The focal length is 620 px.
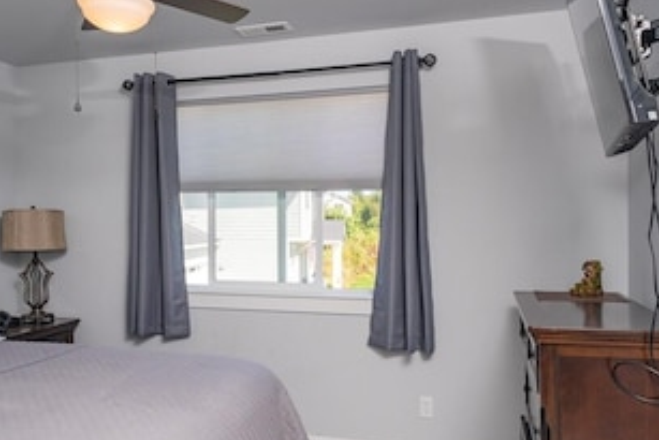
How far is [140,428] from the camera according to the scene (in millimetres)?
1760

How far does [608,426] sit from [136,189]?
283cm

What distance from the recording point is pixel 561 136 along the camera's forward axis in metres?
3.41

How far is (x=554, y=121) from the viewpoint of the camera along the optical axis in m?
3.41

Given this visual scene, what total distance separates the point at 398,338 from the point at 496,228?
799 mm

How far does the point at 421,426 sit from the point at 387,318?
0.64m

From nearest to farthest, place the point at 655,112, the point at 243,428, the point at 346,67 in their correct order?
the point at 655,112, the point at 243,428, the point at 346,67

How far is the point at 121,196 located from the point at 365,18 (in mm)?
1925

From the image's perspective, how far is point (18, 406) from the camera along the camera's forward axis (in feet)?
6.15

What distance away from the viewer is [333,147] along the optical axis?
12.1ft

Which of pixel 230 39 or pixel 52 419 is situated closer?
pixel 52 419

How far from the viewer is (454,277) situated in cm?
352

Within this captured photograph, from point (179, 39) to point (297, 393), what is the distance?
7.37ft

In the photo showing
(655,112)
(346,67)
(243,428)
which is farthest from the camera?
(346,67)

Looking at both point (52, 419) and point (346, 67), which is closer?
point (52, 419)

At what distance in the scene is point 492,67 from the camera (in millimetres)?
3478

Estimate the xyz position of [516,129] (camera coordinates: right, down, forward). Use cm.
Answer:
(97, -48, 345)

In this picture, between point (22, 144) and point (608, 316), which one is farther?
point (22, 144)

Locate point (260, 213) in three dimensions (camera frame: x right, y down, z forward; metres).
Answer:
(-0.45, -0.04, 3.89)

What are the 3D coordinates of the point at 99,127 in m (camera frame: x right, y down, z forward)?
(-1.56, -0.62, 4.00)

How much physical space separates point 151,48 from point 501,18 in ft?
6.73

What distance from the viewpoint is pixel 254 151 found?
149 inches

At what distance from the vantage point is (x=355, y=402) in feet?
11.9
